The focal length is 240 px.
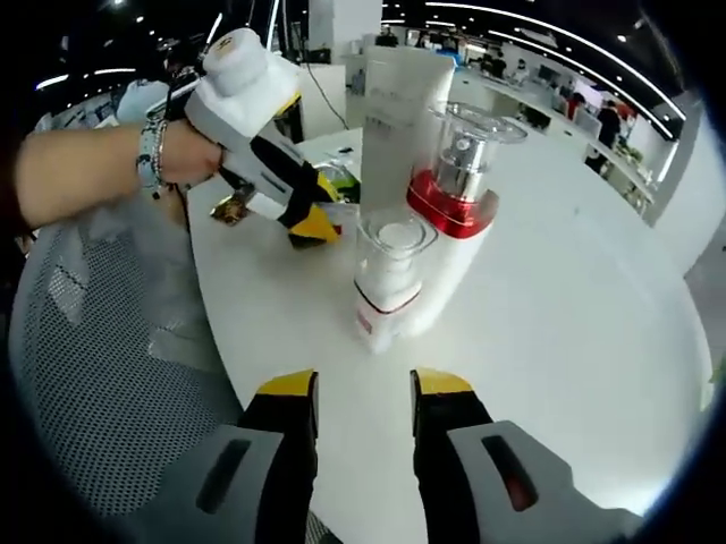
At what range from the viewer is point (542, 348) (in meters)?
0.18

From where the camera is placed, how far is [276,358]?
0.17 metres

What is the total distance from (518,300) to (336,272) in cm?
19.1

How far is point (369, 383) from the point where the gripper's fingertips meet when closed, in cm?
5.1

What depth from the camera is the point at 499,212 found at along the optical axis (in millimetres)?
299

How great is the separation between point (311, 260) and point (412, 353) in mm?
131

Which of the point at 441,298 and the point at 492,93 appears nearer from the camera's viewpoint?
the point at 441,298

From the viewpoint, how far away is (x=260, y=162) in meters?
0.16

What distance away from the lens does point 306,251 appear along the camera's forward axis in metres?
0.24

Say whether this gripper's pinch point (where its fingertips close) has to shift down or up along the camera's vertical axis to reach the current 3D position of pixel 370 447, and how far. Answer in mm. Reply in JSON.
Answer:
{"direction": "down", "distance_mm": 73}

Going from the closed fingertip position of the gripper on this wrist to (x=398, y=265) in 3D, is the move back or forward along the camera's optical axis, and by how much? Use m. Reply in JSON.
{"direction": "back", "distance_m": 0.031}

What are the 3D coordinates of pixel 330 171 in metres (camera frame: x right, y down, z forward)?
(-0.052, -0.143, 0.335)

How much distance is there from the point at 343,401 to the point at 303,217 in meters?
0.15

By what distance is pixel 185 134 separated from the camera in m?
0.12

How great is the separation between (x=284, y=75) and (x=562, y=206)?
485 mm

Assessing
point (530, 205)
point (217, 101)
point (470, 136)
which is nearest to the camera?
point (470, 136)

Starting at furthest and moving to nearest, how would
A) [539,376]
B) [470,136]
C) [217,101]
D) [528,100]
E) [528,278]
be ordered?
[528,100] → [528,278] → [539,376] → [217,101] → [470,136]

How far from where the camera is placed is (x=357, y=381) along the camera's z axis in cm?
16.7

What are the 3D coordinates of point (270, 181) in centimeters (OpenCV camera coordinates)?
(-7.5, -6.8, 17.0)

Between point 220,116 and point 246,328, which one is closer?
point 220,116

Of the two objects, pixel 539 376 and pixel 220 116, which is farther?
pixel 539 376

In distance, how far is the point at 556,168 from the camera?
0.45m

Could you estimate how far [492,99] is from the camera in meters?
1.85

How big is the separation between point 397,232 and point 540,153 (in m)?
0.72

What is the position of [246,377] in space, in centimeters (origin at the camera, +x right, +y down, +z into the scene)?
(-9.6, 9.0, 16.2)

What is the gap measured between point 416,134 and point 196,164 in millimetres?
158

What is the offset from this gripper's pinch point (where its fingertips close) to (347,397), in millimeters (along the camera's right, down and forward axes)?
(-24, 41, 32)
